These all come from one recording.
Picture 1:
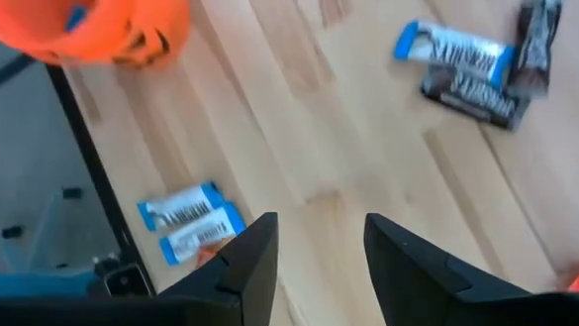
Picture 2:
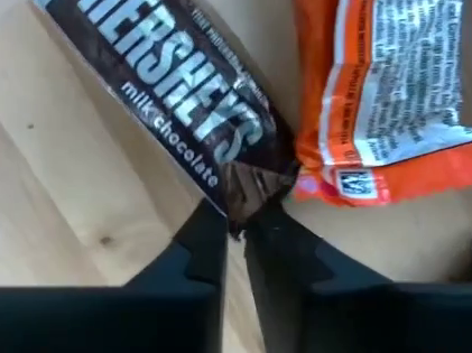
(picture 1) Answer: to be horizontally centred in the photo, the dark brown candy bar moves left.
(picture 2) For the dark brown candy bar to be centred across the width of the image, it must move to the right.
